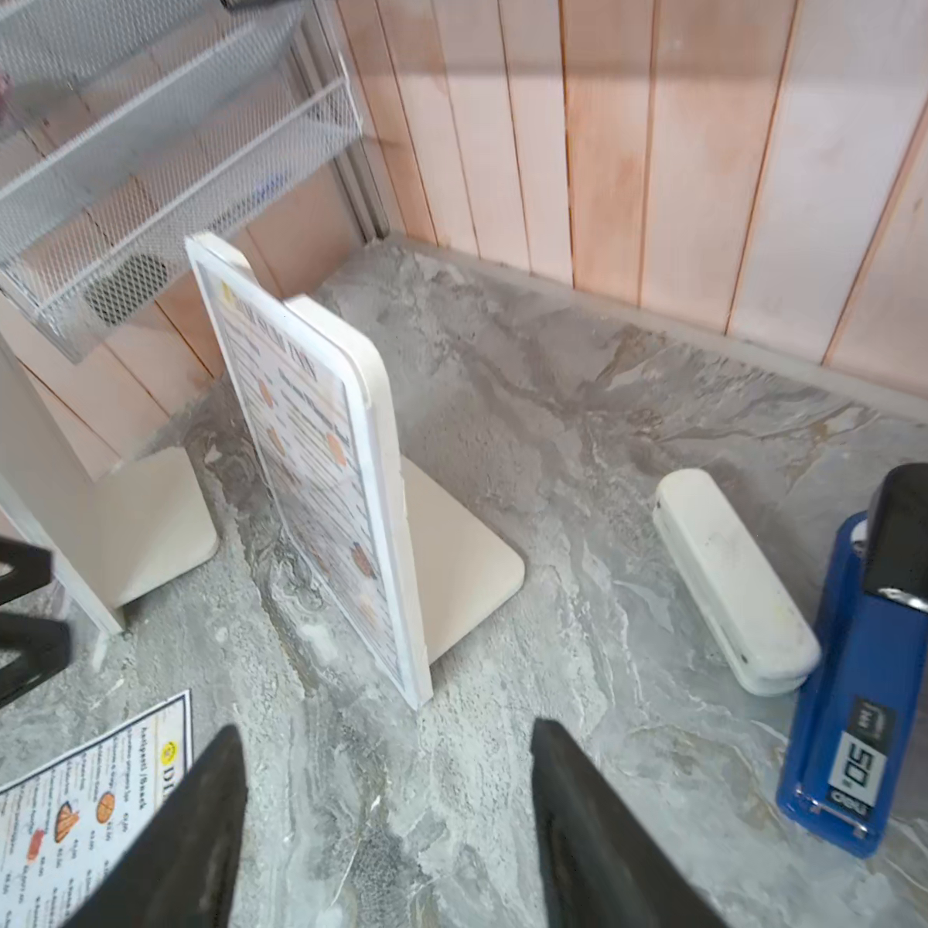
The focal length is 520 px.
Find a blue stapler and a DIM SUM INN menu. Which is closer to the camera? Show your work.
Blue stapler: pixel (889, 578), depth ≈ 21.7 cm
DIM SUM INN menu: pixel (29, 848), depth ≈ 33.8 cm
Comparison: 21.7 < 33.8
Closer: blue stapler
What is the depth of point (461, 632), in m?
0.320
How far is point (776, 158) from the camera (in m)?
0.310
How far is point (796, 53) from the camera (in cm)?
27.5
